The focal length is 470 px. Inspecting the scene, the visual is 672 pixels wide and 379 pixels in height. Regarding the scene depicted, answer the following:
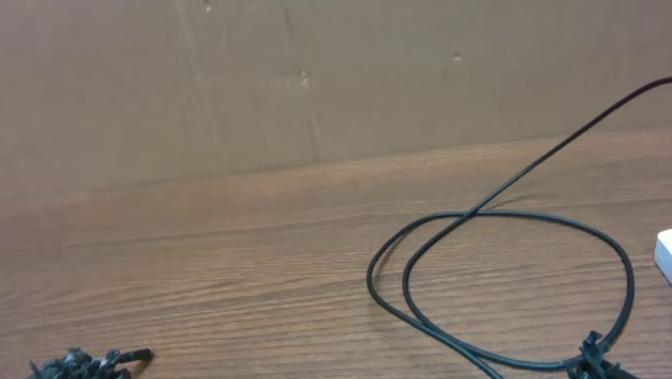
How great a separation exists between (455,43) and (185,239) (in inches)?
15.21

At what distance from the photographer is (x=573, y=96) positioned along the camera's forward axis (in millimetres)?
556

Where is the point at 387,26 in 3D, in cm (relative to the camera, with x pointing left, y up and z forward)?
(-6.0, 19.2, 56.4)

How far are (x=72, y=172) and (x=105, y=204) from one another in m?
0.12

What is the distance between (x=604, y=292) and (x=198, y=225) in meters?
0.43

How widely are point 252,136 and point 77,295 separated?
29.7cm

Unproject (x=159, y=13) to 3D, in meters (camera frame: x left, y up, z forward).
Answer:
(0.225, 0.224, 0.611)

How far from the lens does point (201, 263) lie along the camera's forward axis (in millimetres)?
487

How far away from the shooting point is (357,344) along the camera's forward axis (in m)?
0.34

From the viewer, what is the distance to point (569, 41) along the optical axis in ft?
1.74

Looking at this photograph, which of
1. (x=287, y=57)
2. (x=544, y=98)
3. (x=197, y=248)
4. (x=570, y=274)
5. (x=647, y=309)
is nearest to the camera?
(x=647, y=309)

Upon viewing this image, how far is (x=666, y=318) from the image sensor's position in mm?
303

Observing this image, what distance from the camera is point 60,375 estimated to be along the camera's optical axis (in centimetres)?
7.8

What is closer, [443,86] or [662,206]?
[662,206]

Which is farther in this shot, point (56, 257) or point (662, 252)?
point (56, 257)

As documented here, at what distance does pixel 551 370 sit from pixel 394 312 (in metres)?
0.11

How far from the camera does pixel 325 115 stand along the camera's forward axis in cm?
62.9

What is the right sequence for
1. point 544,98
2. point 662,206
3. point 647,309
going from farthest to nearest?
point 544,98
point 662,206
point 647,309

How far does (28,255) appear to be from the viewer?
0.59 meters

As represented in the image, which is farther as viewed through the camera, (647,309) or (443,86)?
(443,86)

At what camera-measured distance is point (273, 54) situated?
0.61 meters

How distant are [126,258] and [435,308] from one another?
14.02 inches

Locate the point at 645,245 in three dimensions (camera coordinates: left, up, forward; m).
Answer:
(-0.247, -0.045, 0.370)
